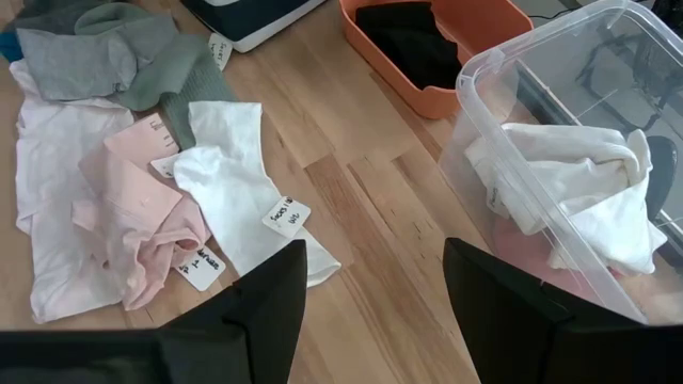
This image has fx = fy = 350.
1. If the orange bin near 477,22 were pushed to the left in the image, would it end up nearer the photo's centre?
Yes
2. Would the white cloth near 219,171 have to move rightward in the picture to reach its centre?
Yes
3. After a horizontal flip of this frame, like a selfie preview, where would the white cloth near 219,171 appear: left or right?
Right
